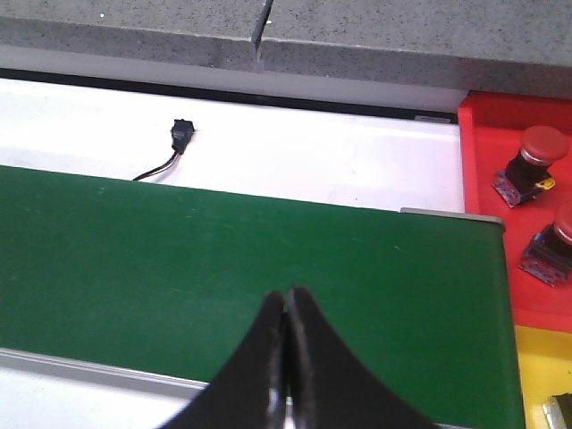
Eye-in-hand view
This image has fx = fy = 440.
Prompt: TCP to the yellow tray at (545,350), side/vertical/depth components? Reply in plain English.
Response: Shift 19.8 cm to the right, 15.5 cm down and 18.4 cm forward.

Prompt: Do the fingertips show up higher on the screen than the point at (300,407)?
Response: Yes.

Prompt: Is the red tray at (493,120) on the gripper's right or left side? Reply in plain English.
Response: I'm going with right.

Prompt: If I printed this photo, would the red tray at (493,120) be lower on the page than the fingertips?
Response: No.

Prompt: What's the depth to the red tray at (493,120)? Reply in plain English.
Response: I'd say 47.1 cm.

